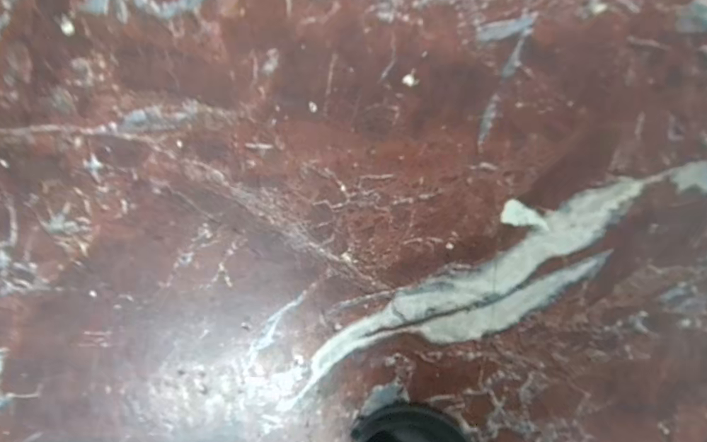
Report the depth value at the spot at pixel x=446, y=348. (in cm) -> 11.9 cm.
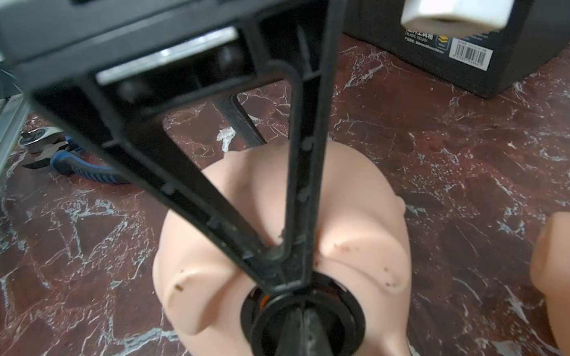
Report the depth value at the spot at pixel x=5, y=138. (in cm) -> 38.5 cm.
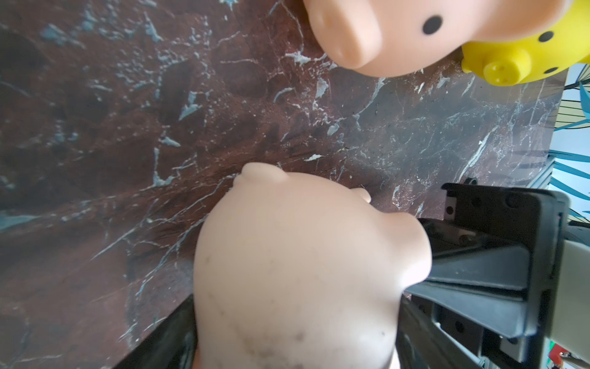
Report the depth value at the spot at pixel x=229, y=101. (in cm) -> 12.8 cm.
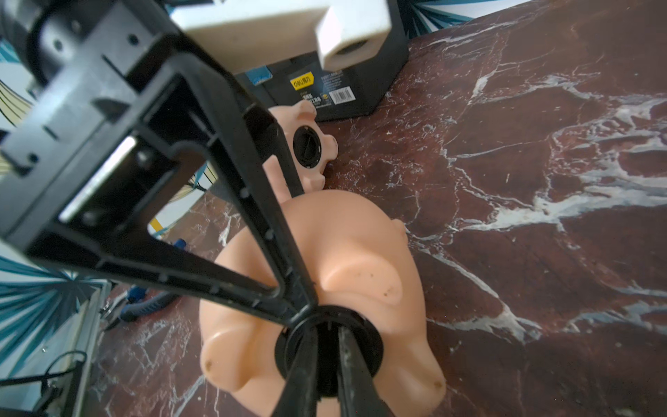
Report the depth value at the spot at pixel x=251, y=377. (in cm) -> 8.9 cm.
